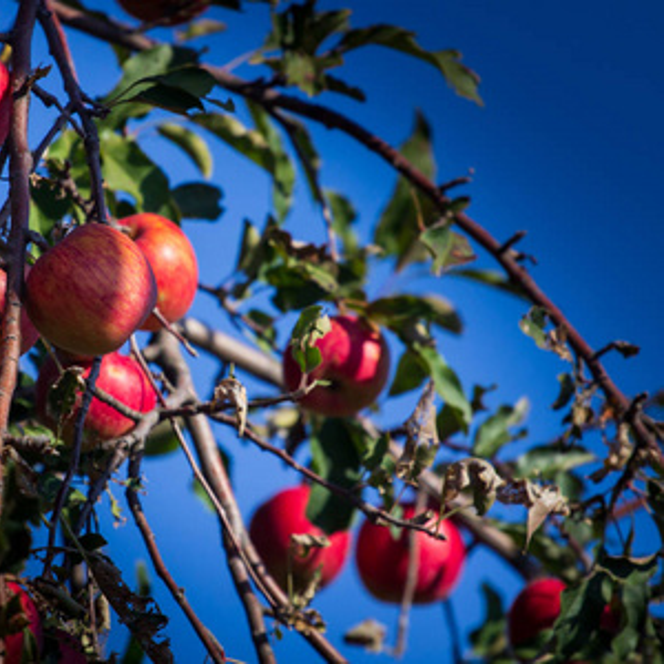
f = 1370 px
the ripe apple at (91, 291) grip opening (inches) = 2.8
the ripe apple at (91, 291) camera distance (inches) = 29.5
